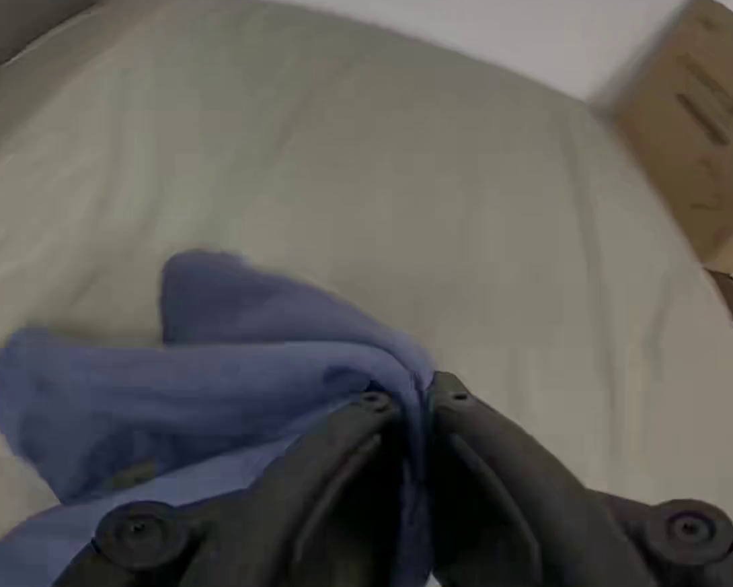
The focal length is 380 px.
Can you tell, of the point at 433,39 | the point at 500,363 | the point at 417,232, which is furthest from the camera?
the point at 433,39

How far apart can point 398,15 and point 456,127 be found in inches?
16.15

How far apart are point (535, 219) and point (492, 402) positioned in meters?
0.298

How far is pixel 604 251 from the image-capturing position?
52.7 cm

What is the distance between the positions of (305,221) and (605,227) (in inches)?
19.70

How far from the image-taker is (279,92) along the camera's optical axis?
1.703 ft

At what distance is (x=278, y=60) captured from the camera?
569 millimetres

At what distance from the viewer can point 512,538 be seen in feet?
0.187

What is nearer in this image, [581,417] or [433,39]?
[581,417]

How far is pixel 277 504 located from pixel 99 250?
0.369 metres

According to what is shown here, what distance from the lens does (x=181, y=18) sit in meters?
0.584

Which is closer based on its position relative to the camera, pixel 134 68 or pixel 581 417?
pixel 581 417

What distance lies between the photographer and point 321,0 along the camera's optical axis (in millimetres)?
709

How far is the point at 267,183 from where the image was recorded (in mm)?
425

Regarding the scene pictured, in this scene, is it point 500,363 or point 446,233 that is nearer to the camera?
point 500,363

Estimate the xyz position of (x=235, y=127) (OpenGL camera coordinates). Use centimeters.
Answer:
(-18.0, 21.1, -45.7)

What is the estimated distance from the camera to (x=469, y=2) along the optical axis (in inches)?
27.30

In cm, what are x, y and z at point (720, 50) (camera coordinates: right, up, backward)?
(84.5, 54.2, -50.5)

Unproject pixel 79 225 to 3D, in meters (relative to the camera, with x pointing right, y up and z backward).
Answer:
(-0.304, 0.055, -0.330)

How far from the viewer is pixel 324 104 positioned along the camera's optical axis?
0.531 metres

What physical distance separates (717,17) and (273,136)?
109.0 cm

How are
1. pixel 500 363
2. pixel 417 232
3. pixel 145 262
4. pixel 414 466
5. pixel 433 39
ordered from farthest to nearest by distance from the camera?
1. pixel 433 39
2. pixel 417 232
3. pixel 500 363
4. pixel 145 262
5. pixel 414 466

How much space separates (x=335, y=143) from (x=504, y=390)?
0.372m
